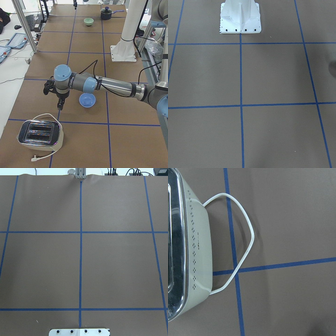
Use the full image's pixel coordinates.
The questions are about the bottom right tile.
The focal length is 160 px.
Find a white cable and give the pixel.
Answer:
(252,236)

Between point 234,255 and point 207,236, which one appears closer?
point 207,236

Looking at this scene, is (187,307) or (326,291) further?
(326,291)

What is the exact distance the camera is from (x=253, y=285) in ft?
1.312

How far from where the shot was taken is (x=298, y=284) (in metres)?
0.400

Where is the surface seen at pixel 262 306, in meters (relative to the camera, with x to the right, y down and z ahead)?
(0.026, 0.133, 0.394)

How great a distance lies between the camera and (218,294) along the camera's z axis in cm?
39.6

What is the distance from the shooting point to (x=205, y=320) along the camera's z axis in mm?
389

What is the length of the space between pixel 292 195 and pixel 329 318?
1.050 ft

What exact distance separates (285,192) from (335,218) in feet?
0.481

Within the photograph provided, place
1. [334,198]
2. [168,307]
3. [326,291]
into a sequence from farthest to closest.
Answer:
[334,198] → [326,291] → [168,307]

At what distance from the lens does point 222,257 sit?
40.8 cm

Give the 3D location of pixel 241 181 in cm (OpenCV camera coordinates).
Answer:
(-2.7, -18.9, 43.3)

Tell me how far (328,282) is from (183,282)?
335 mm

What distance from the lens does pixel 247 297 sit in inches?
15.59

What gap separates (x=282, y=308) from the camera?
39.3 centimetres

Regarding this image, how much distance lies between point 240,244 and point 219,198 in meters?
0.135

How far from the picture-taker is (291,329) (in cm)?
38.7
